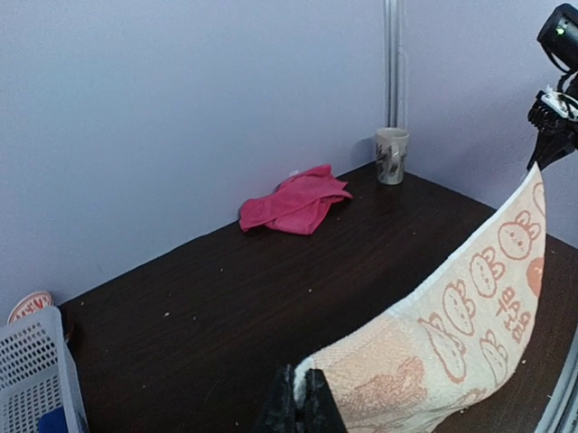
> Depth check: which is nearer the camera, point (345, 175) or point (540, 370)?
point (540, 370)
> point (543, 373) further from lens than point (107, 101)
no
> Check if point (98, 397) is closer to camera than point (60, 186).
yes
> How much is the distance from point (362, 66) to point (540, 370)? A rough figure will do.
808 millimetres
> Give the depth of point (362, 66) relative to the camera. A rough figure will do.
752 millimetres
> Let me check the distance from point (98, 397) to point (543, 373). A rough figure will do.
654 millimetres
